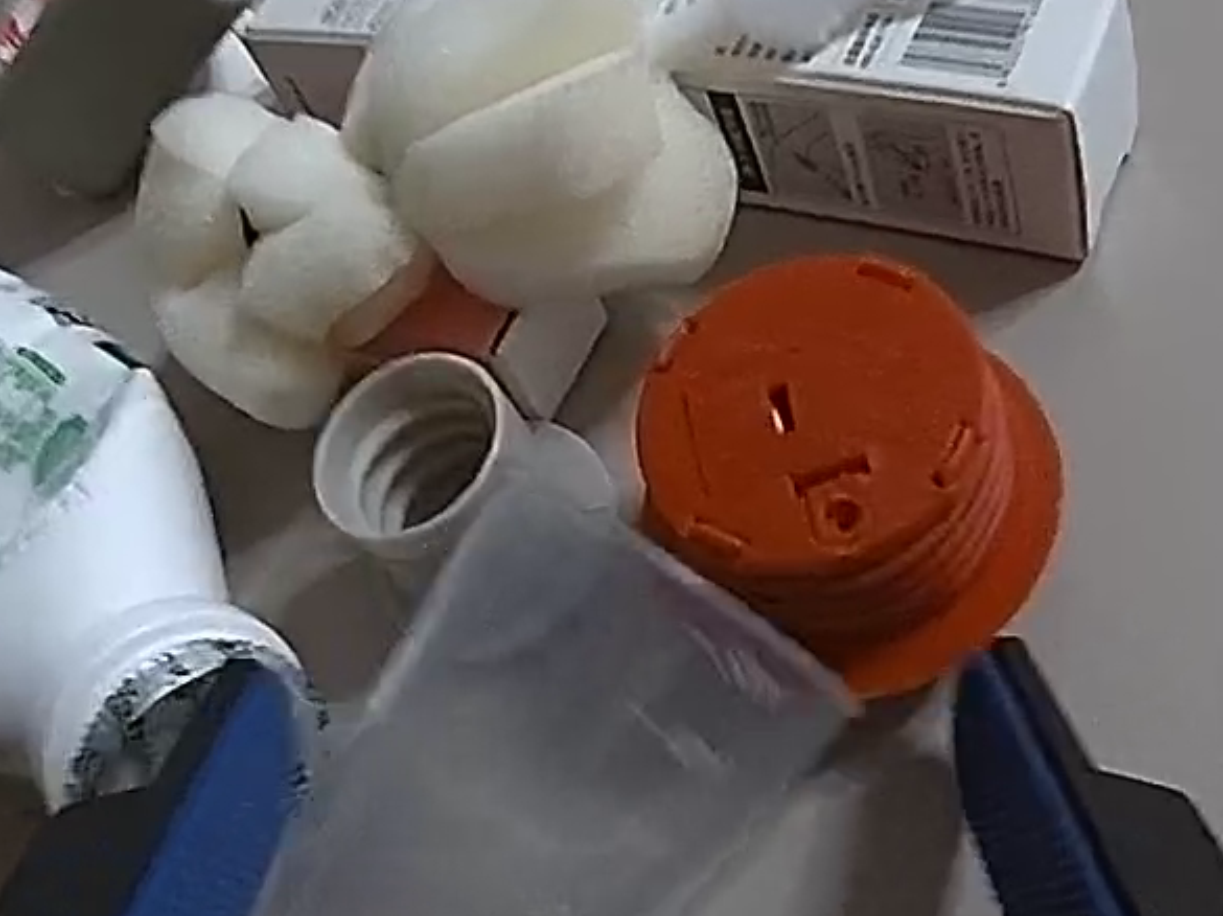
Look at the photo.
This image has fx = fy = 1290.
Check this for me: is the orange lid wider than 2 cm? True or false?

True.

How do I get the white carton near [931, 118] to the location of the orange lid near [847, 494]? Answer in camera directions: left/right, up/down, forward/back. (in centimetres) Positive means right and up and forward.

[-1.6, -4.0, -3.4]

